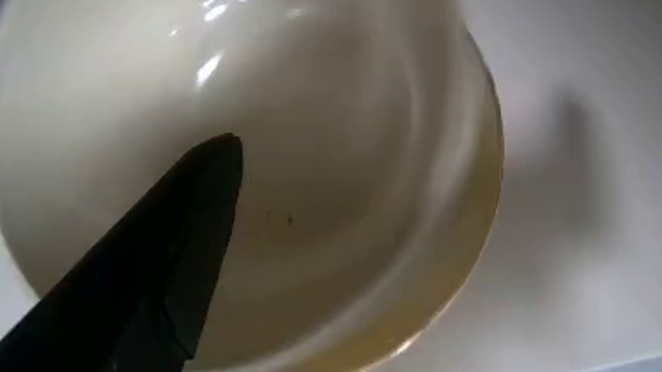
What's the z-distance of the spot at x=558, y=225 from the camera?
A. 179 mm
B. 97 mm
A
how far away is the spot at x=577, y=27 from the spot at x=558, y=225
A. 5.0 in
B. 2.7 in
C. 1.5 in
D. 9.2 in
B
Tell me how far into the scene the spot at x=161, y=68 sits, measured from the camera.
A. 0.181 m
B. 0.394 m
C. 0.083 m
A
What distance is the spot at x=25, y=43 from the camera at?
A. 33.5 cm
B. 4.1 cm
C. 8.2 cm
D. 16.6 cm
D
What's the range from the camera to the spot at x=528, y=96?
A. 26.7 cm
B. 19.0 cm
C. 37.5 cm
B
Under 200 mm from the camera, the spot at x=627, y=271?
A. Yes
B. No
A
